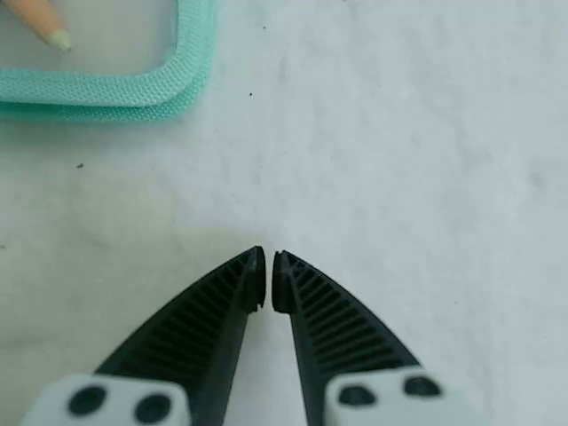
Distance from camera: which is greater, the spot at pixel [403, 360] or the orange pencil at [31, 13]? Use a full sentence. Looking at the spot at pixel [403, 360] and the orange pencil at [31, 13], the one further back is the orange pencil at [31, 13].
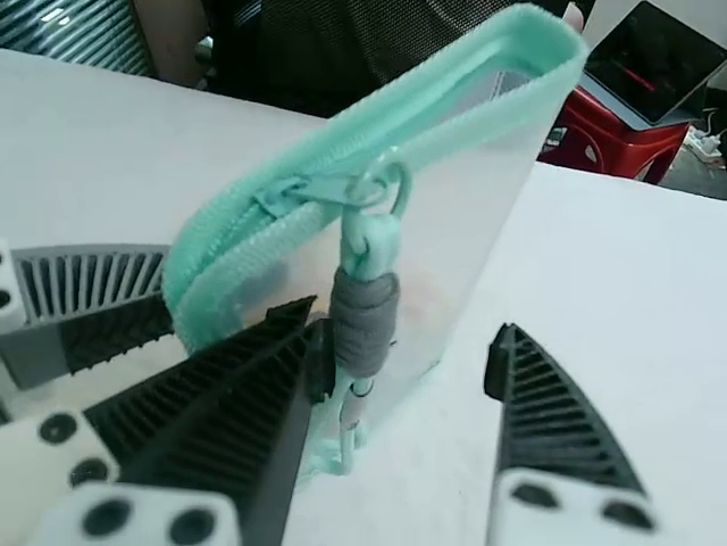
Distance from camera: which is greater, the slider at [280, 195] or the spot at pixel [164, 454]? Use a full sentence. Looking at the slider at [280, 195] and the spot at pixel [164, 454], the one further back is the slider at [280, 195].
